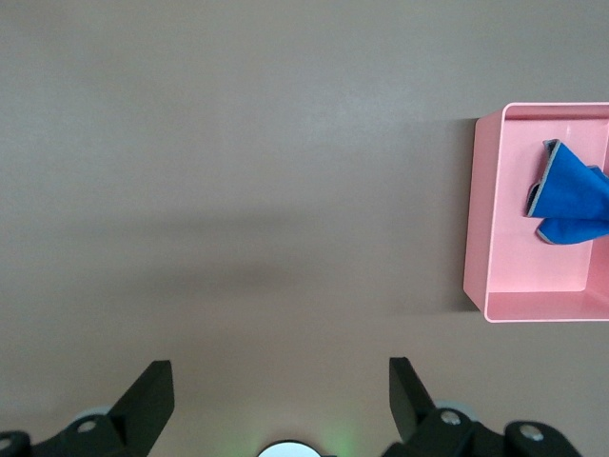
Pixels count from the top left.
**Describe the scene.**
A plain gray surface is seen from above, with a pink rectangular bin at the right edge holding a crumpled blue cloth. Two black gripper fingers reach in from the bottom of the view. The rest of the surface is empty apart from soft shadows and reflections.

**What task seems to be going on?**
Moving a cloth into or out of a bin

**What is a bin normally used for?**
It is used for holding and storing items.

**what is distance between the cloth at (576, 195) and the spot at pixel (174, 219)
Give it in inches. Tell me briefly.**
Approximately 25.4 in.

